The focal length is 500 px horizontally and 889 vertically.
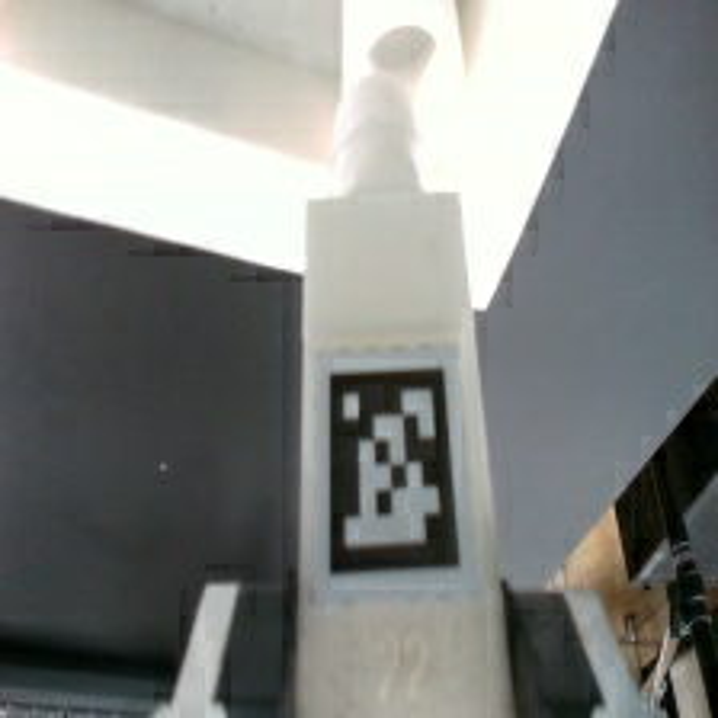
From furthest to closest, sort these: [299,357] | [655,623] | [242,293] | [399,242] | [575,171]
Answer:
[655,623]
[299,357]
[242,293]
[575,171]
[399,242]

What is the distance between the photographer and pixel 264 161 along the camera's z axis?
144 millimetres

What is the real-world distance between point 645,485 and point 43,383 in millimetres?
1102

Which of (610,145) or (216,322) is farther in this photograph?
(216,322)

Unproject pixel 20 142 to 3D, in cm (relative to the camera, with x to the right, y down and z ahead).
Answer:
(-9.3, -3.2, 13.7)

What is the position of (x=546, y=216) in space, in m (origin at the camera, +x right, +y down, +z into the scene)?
(0.072, -0.030, 0.200)

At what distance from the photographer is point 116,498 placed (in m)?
0.289

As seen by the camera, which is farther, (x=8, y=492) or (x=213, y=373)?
(x=8, y=492)

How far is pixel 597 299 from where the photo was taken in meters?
0.224

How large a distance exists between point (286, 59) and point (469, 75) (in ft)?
0.185

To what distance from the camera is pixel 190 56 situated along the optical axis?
14.6 centimetres

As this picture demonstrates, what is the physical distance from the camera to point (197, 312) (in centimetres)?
21.8

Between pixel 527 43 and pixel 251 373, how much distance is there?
152 millimetres

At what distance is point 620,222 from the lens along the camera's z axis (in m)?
0.203

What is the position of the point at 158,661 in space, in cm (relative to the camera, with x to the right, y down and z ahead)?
(-16.8, 14.2, 41.6)

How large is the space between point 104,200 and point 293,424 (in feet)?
0.420

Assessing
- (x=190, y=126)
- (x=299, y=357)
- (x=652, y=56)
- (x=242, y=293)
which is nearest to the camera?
(x=190, y=126)

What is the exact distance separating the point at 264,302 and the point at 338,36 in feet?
0.269

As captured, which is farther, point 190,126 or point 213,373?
point 213,373

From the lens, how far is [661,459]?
66.6 centimetres

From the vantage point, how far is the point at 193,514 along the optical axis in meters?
0.301

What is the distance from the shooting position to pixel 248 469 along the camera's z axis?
27.9cm

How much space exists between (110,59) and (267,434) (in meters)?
0.145
